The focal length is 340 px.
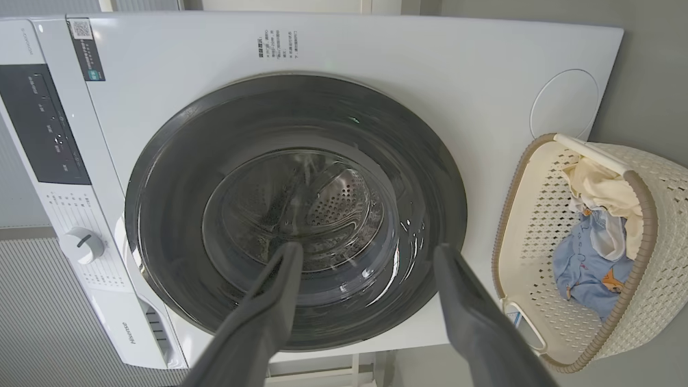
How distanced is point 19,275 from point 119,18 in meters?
1.521

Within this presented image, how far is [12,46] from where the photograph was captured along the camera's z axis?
1.192ft

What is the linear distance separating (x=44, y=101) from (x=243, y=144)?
22.9cm

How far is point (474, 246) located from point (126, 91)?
53.9 centimetres

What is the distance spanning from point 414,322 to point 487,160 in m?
0.333

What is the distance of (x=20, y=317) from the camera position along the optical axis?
4.686ft

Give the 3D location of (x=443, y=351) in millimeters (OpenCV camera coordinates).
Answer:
(328, 520, 1098)

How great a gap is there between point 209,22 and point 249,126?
0.117 meters

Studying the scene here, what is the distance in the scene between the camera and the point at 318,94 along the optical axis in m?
0.378

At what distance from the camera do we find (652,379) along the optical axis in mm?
417

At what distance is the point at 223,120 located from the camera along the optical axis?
0.379 m

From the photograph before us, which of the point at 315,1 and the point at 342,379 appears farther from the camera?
the point at 342,379

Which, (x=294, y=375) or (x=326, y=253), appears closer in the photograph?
(x=326, y=253)

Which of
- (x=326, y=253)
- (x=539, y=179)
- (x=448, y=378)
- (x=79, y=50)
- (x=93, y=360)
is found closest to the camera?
(x=79, y=50)

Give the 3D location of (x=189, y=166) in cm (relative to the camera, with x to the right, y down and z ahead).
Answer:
(-18.2, -3.1, 40.9)

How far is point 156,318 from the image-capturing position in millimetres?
567

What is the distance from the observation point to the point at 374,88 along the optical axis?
41.8 cm

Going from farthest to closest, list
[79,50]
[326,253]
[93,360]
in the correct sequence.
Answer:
[93,360], [326,253], [79,50]

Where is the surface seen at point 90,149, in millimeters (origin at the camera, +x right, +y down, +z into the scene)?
(-310, -53, 422)

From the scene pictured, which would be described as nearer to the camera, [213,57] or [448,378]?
[213,57]

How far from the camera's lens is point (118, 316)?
558 mm

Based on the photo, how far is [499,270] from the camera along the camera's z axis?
0.559 metres

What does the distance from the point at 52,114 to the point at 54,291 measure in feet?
4.556
